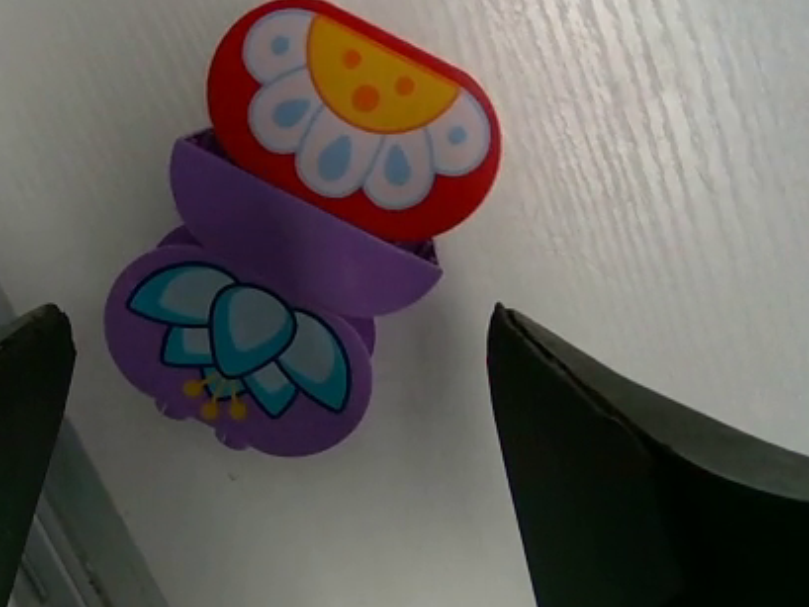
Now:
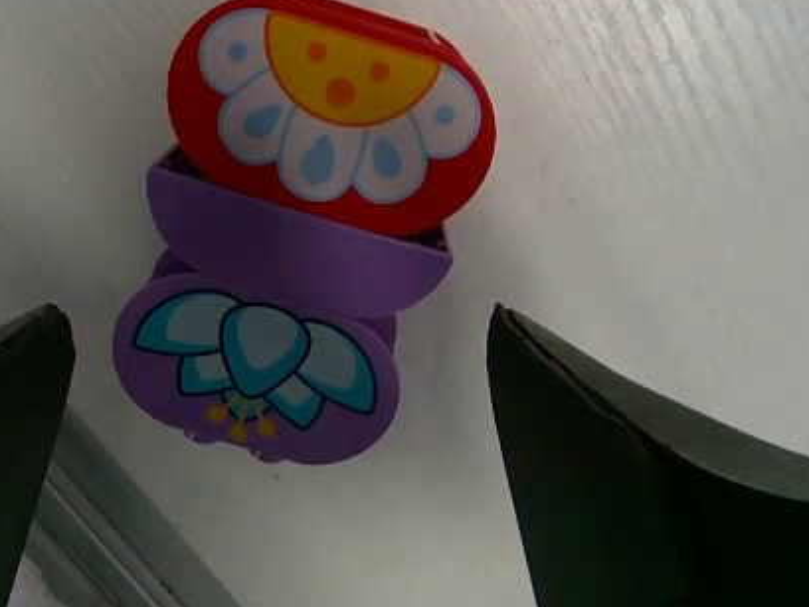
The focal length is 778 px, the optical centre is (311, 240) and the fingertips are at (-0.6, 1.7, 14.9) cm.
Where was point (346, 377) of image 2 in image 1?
[322, 371]
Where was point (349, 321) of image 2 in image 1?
[335, 316]
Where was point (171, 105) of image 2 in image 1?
[209, 87]
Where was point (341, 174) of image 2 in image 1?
[353, 175]
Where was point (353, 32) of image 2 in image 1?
[386, 47]
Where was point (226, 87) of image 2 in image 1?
[263, 77]
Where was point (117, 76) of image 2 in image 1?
[155, 62]
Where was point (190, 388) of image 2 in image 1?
[172, 359]
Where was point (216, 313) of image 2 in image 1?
[212, 288]
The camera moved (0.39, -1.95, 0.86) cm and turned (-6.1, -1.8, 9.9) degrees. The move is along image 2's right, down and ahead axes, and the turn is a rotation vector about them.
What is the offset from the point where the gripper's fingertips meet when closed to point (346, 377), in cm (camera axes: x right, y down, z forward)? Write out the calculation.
In image 1: (322, 371)
Lens distortion: small
Without the rotation = (322, 371) rotated by (6.1, 1.8, -9.9) degrees = (361, 282)
Shift in y = 282 - 377 = -95 px
Pixels from centre = 282 - 240 = 42 px
Depth = (focal length * move down - pixels from centre * move ahead) / shift = (778 * (-1.95) - 42 * 0.86) / (-95) = (-1517.1 - 36.12) / (-95) = -1553.22 / (-95) = 16.3 cm
Right of the camera = (x - centre x) * depth / focal length = (346 - 311) * 16.3 / 778 = 0.7 cm
Down from the camera = (y - centre y) * depth / focal length = (377 - 240) * 16.3 / 778 = 2.9 cm
From the fingertips = (right, down, depth) - fingertips = (0.7, 2.9, 16.3) - (-0.6, 1.7, 14.9) = (1.3, 1.2, 1.4) cm
Between the fingers? no
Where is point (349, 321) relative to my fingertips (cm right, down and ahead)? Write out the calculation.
In image 1: (335, 316)
Lens distortion: small
Without the rotation = (335, 316) rotated by (6.1, 1.8, -9.9) degrees = (365, 226)
Shift in y = 226 - 321 = -95 px
Pixels from centre = 226 - 240 = -14 px
Depth = (focal length * move down - pixels from centre * move ahead) / shift = (778 * (-1.95) - (-14) * 0.86) / (-95) = (-1517.1 - (-12.04)) / (-95) = -1505.06 / (-95) = 15.8 cm
Right of the camera = (x - centre x) * depth / focal length = (349 - 311) * 15.8 / 778 = 0.8 cm
Down from the camera = (y - centre y) * depth / focal length = (321 - 240) * 15.8 / 778 = 1.6 cm
From the fingertips = (right, down, depth) - fingertips = (0.8, 1.6, 15.8) - (-0.6, 1.7, 14.9) = (1.4, -0.1, 0.9) cm
Between the fingers? maybe
